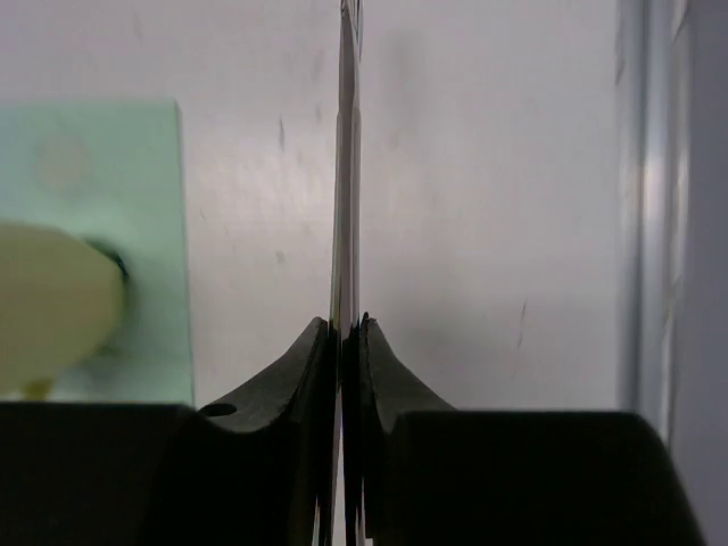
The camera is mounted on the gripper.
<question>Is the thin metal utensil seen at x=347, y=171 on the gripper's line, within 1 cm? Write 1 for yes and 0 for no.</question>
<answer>0</answer>
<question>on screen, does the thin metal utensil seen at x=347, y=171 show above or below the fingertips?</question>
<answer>above</answer>
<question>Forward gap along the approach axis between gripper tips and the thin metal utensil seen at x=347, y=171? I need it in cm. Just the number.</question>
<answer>13.4</answer>
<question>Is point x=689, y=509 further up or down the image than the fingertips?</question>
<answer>down</answer>
